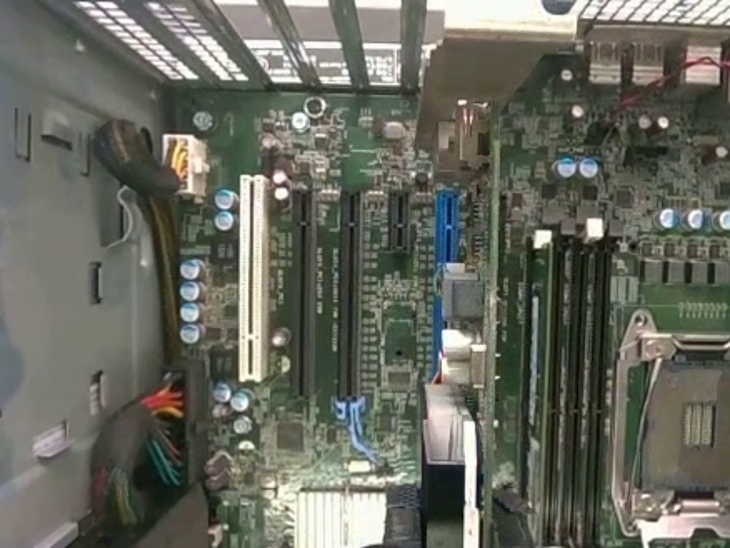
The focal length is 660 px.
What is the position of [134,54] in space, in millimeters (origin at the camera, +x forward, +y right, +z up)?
(244, -82, 78)

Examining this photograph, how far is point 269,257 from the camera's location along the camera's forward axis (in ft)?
0.94

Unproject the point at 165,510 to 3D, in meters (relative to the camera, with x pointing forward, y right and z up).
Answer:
(0.236, -0.071, -0.085)

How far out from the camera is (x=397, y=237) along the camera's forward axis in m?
0.28

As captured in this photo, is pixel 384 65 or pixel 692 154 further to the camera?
pixel 692 154

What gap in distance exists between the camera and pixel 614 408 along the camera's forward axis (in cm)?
28.1

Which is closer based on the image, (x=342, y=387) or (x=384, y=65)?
(x=384, y=65)

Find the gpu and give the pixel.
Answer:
(450, 447)

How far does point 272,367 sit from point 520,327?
11.0 cm

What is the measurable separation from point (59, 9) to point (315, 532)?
0.22 meters

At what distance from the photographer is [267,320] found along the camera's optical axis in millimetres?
287

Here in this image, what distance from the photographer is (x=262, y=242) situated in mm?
279

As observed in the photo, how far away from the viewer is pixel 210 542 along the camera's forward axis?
28.8 cm

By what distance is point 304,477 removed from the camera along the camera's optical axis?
0.949ft

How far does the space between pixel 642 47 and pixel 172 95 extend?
0.20 metres

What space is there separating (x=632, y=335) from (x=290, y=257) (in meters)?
0.15

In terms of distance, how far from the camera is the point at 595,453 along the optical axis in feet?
0.92
